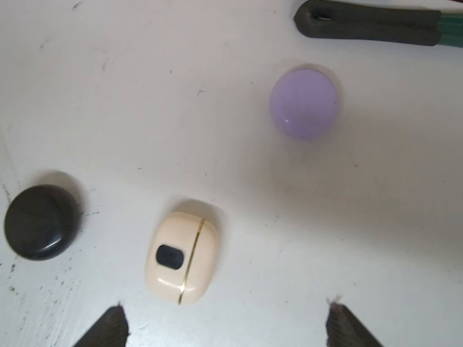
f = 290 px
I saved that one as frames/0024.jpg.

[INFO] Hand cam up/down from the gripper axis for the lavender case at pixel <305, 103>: Up.
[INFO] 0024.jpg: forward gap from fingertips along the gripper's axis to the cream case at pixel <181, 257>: 0.078 meters.
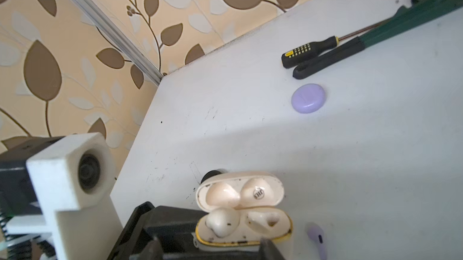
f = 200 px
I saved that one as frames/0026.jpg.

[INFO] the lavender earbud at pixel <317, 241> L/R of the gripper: Right.
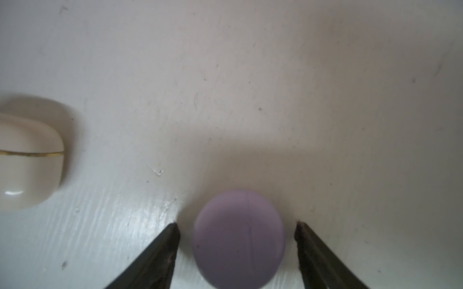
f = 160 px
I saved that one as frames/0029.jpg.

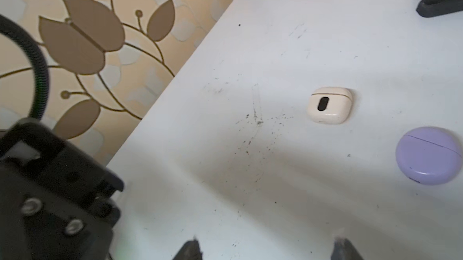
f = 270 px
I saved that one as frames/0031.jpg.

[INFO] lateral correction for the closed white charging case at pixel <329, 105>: Right: 0.078 meters.
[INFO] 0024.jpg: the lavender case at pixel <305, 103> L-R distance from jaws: Right: 0.058 meters.
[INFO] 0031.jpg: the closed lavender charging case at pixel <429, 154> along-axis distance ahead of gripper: 0.121 meters.
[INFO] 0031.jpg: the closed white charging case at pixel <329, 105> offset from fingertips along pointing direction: 0.213 meters.
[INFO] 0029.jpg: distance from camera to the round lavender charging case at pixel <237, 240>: 0.080 meters.
